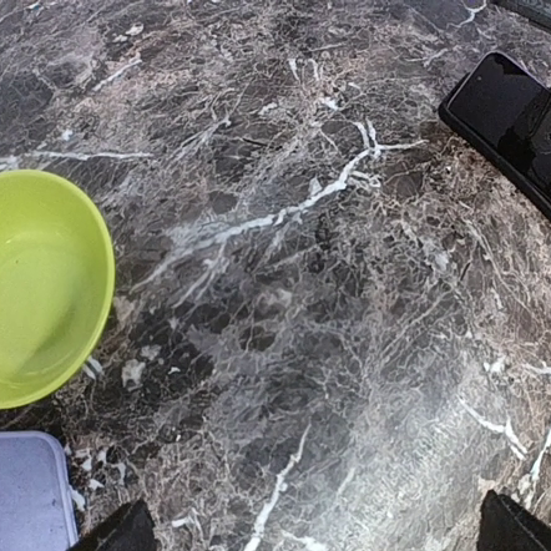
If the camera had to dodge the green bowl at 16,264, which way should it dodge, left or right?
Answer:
right
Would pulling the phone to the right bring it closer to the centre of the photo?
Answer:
no
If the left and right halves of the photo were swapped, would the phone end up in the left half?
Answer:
yes
